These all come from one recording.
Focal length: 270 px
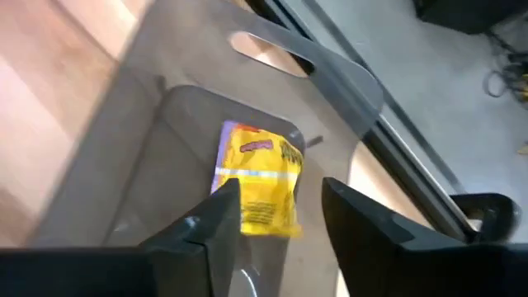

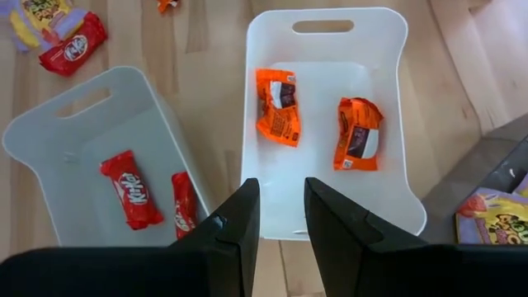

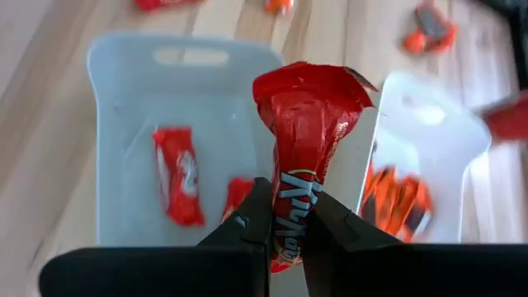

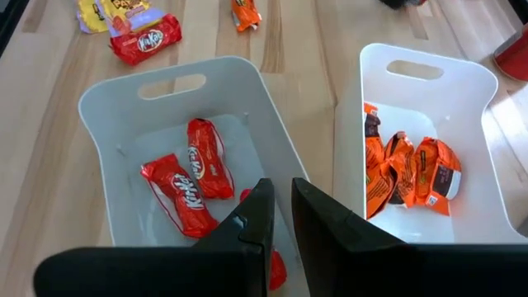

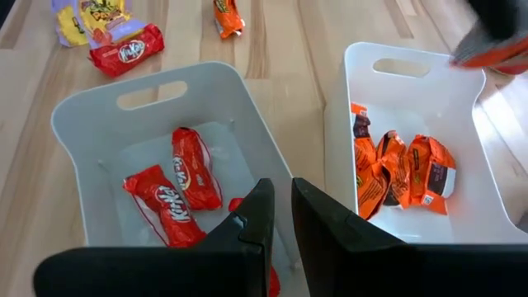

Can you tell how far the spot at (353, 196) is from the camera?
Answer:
17.8 centimeters
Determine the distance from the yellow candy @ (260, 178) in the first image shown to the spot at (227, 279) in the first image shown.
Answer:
10.9 centimeters
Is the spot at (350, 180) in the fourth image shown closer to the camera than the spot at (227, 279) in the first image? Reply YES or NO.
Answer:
NO
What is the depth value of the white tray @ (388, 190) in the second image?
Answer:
24.8 centimeters
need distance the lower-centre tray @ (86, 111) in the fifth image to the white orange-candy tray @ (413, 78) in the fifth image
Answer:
30.2 centimeters
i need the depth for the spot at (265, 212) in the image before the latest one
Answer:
7.5 centimeters
